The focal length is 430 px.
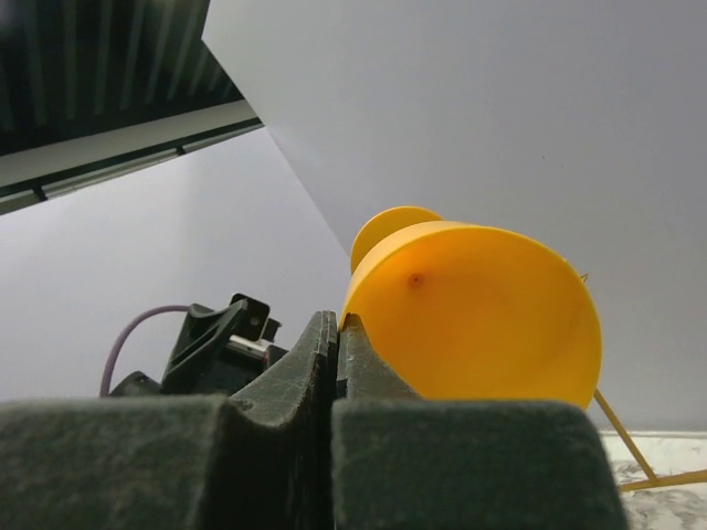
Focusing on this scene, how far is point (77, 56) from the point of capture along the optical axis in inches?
80.77

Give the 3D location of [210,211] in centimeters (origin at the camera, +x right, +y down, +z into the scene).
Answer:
(-32.6, -12.7, 96.3)

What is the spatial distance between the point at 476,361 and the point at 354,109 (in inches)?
29.92

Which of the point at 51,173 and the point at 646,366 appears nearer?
the point at 646,366

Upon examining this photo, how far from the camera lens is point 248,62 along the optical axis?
1.017 metres

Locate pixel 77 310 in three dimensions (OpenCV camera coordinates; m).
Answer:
(-0.505, 0.077, 0.775)

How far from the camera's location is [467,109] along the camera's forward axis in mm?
678

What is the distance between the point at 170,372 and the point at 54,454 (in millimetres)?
286

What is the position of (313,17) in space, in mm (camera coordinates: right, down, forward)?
(-82, -472, 807)

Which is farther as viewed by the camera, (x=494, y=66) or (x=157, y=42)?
(x=157, y=42)

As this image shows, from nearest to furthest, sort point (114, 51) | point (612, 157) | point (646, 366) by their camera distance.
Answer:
point (612, 157)
point (646, 366)
point (114, 51)

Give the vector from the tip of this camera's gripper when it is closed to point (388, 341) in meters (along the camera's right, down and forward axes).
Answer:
(0.019, 0.012, 0.035)

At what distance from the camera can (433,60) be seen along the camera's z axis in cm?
67.7

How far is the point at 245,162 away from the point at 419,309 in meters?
0.944

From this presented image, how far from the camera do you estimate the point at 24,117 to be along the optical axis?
6.984 ft

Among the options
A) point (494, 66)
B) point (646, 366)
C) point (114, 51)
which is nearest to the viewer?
point (494, 66)

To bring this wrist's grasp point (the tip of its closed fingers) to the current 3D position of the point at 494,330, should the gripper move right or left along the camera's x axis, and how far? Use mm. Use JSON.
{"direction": "right", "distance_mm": 63}

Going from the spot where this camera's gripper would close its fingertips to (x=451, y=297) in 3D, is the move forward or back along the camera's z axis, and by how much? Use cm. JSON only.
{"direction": "forward", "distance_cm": 4.0}

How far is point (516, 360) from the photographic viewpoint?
172mm

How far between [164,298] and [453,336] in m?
0.790

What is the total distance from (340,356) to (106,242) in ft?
2.891

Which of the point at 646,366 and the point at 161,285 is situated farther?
the point at 161,285

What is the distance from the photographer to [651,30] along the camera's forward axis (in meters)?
0.479

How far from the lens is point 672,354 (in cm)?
64.8

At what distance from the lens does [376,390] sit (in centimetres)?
8.1

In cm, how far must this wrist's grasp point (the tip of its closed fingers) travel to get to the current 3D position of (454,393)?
6.3

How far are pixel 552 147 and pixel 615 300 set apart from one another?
10.28 inches
